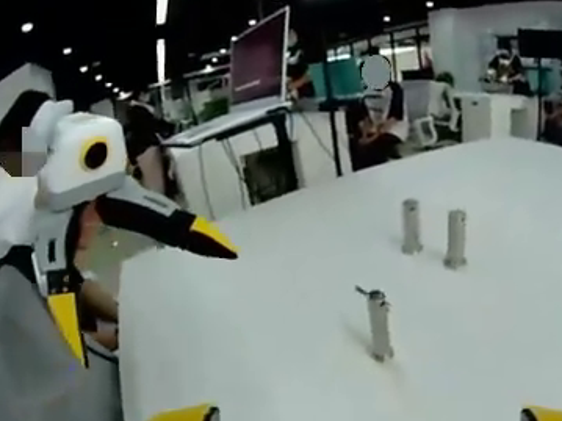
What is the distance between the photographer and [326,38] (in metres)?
1.868

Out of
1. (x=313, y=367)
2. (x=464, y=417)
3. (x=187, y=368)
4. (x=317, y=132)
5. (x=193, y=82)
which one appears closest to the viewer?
(x=464, y=417)

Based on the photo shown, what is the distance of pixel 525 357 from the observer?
0.188 metres

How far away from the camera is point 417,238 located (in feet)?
1.208

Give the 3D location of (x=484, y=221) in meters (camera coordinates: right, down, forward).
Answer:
(0.286, 0.008, 0.409)

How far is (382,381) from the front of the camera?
0.706ft

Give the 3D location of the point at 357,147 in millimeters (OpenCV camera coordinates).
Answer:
(572, -491, 2484)

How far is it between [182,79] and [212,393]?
5.642 metres

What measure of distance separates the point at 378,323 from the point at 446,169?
0.556m

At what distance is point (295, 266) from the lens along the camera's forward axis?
0.410 m

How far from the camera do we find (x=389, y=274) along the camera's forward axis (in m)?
0.345

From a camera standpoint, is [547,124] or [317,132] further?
[547,124]

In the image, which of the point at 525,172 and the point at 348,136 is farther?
the point at 348,136

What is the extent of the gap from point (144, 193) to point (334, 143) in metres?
1.788

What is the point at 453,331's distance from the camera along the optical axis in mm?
241

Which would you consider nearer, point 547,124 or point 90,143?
point 90,143

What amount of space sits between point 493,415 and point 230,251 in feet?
0.791

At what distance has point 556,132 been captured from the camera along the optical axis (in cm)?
292.5

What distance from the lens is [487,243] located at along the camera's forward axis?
35.6 centimetres

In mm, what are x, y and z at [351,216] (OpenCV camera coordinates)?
(111, 9, 518)

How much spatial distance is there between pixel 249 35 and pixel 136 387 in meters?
0.893

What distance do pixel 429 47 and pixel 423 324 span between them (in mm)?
6325

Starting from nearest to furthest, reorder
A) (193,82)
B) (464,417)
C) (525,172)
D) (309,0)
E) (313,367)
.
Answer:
(464,417), (313,367), (525,172), (309,0), (193,82)
